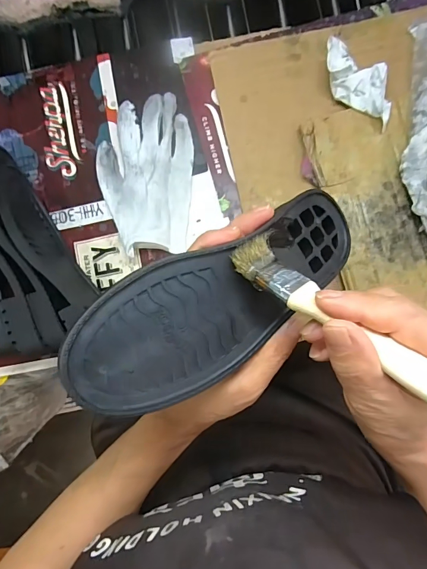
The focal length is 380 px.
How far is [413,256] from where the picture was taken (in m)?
0.39

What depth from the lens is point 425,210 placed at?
0.38 metres

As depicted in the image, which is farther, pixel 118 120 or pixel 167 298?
pixel 118 120

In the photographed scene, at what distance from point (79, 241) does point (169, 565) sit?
338 millimetres

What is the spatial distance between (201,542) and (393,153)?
39.2cm

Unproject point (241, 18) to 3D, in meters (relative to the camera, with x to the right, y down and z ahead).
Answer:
(0.050, -0.465, 0.698)

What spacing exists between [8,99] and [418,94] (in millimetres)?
447

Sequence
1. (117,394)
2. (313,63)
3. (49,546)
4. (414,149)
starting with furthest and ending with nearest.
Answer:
(313,63) > (414,149) > (49,546) > (117,394)

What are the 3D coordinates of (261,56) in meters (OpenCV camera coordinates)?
(0.052, -0.242, 0.420)

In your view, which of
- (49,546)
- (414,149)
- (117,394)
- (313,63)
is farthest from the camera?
(313,63)

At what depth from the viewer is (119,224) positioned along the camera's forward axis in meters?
0.42

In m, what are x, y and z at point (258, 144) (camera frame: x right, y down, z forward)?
(0.048, -0.149, 0.417)

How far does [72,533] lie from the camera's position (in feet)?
0.90

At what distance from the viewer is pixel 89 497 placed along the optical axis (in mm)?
279

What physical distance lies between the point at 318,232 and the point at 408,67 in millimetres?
272

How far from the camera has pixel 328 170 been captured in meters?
0.40

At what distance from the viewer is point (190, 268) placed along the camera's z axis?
22.5cm

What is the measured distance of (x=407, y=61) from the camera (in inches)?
16.24

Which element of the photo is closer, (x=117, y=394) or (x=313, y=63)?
(x=117, y=394)

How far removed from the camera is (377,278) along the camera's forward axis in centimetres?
38.6

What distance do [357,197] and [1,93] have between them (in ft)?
1.36

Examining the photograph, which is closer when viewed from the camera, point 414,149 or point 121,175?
point 414,149

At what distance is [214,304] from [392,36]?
38.9 centimetres
